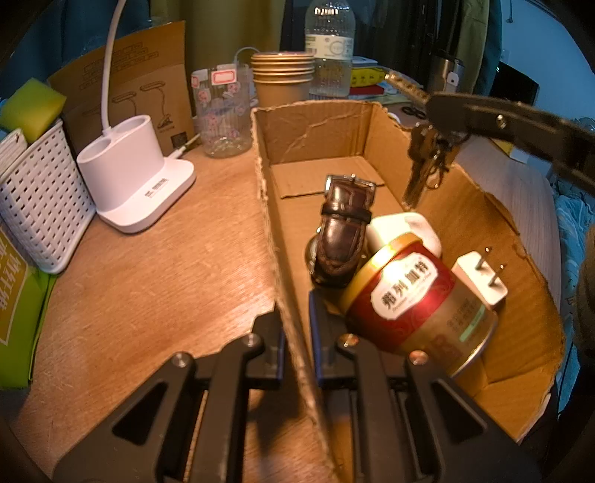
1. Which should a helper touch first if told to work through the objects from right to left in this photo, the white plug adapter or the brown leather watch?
the white plug adapter
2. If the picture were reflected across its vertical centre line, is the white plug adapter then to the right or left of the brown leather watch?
left
